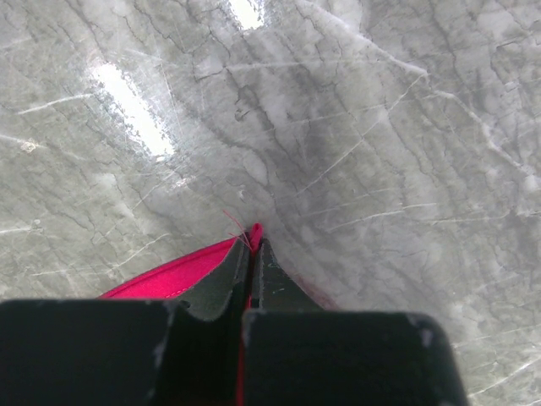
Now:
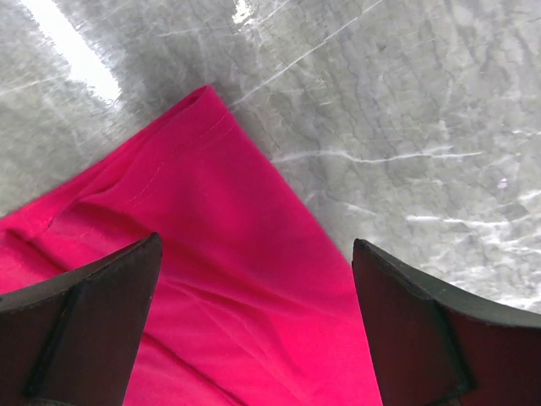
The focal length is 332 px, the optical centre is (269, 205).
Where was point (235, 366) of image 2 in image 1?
out of view
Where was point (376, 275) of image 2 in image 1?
on the gripper
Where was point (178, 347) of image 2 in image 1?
out of view
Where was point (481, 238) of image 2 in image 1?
out of view
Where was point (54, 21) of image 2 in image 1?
out of view
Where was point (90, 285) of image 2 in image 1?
on the gripper
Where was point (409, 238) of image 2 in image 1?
out of view
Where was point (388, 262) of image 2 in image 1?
on the gripper
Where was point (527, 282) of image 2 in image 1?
out of view
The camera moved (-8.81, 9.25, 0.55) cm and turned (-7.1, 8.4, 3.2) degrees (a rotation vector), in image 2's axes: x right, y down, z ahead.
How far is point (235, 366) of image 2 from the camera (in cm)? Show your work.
Match in image 1: out of view, so can't triangulate
Depth ≈ 25.1 cm
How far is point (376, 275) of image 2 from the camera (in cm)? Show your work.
Match in image 1: it moves with the camera, so can't triangulate
Depth ≈ 11.6 cm
